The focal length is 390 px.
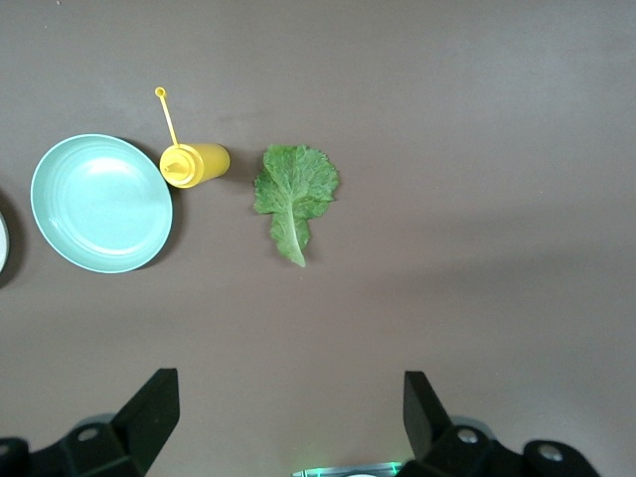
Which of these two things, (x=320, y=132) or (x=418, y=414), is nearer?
(x=418, y=414)

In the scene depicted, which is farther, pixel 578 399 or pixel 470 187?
pixel 578 399

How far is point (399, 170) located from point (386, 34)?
0.18 m

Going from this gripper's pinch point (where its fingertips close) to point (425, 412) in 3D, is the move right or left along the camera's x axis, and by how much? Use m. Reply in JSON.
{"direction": "right", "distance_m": 0.043}

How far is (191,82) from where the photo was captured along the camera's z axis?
52.7cm

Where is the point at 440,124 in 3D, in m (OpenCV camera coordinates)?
(0.170, -0.163, 0.541)

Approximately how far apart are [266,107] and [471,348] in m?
0.49

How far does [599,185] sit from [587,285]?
6.18 inches

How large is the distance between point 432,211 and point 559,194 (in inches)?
7.47

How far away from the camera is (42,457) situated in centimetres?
10.3

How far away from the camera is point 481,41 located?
0.52m

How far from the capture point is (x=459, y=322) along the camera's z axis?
24.10 inches

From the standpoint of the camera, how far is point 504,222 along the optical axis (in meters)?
0.57

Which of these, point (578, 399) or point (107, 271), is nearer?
point (107, 271)

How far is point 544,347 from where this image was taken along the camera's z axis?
62.3 cm

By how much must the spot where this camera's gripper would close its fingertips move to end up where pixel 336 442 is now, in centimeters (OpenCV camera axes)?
(3.8, 29.2, 50.0)

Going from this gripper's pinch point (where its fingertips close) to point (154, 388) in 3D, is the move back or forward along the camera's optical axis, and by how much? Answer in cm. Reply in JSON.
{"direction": "back", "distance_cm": 3.3}

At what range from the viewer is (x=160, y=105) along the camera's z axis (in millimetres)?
533

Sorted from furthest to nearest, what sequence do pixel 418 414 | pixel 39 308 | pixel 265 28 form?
pixel 39 308
pixel 265 28
pixel 418 414

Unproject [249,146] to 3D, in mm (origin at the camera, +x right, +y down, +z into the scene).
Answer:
(-101, -133, 548)

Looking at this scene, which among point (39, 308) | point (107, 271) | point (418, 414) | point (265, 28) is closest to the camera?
point (418, 414)

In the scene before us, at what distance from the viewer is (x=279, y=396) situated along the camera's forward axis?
64.2cm

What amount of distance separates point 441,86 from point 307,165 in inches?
8.46

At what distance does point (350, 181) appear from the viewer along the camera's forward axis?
0.56 m

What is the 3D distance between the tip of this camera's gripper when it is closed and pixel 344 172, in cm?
42.6

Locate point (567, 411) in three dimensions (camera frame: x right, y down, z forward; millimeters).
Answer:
(423, 294, 651)

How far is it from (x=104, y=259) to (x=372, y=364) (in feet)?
1.46
